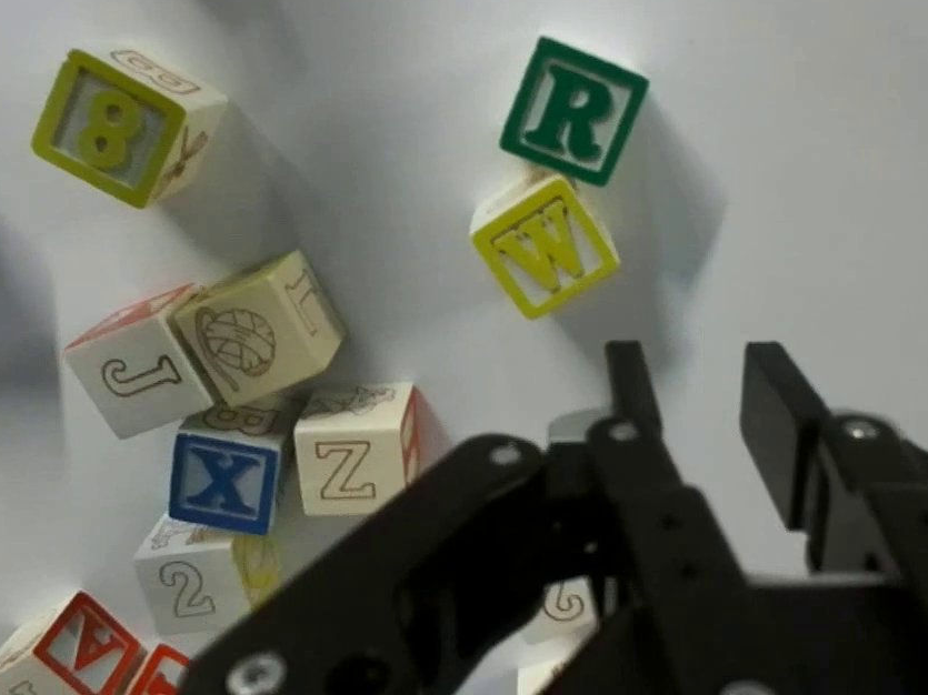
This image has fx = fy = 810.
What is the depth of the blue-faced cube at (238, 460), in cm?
22.9
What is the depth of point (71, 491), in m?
0.28
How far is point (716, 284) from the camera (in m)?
0.26
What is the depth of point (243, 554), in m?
0.26
